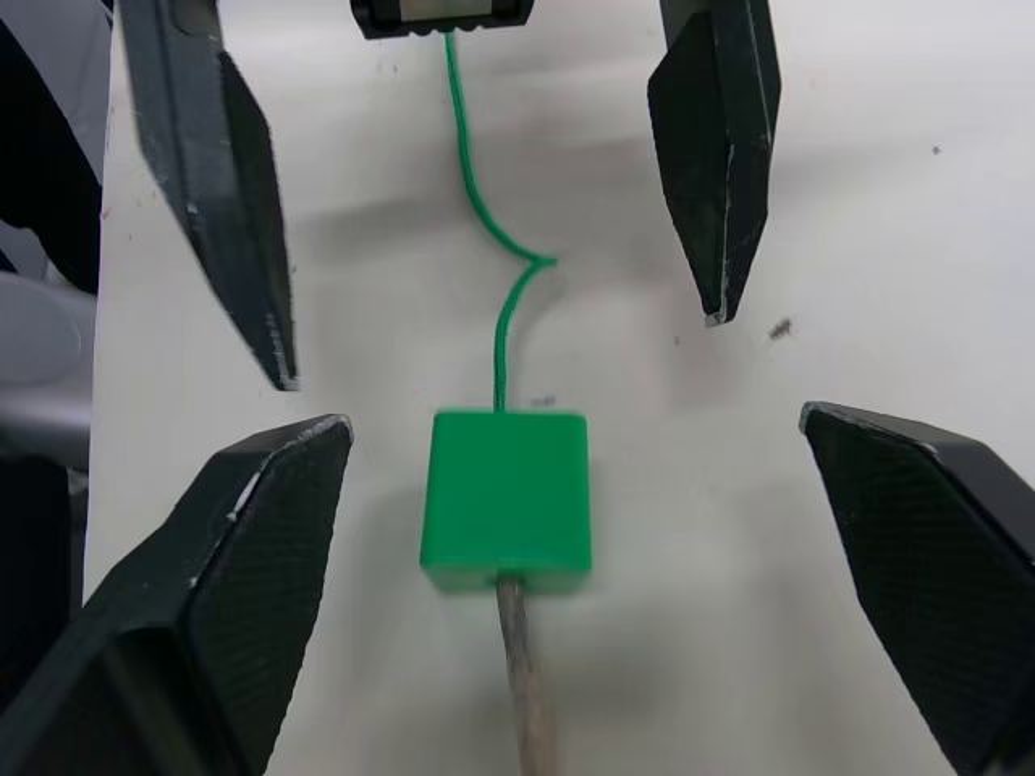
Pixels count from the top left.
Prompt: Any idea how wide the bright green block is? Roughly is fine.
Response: I'd estimate 0.03 m.

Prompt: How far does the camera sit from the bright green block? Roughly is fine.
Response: Looks like 0.11 m.

